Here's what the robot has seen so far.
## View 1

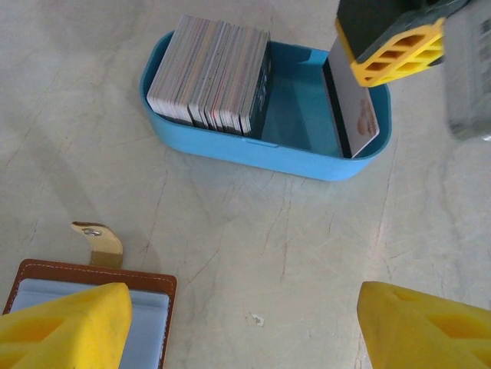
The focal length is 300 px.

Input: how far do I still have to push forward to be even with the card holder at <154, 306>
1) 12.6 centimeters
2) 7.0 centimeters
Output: 2)
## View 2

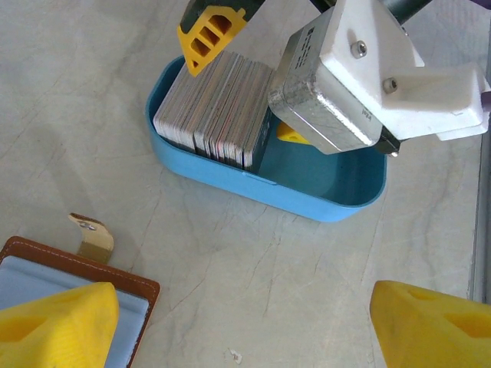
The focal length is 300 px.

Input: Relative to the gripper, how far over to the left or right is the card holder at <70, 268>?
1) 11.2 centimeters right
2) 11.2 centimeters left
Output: 2)
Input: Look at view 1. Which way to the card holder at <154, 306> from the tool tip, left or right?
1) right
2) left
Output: 2)
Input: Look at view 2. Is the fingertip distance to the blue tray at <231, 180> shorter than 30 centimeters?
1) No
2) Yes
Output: 2)
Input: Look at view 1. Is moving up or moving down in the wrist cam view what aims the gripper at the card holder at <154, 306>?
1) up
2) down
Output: 2)
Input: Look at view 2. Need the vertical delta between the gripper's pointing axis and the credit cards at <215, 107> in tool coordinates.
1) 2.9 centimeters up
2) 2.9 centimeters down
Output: 1)
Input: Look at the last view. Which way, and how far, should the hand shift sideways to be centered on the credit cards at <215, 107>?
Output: 1.8 centimeters left
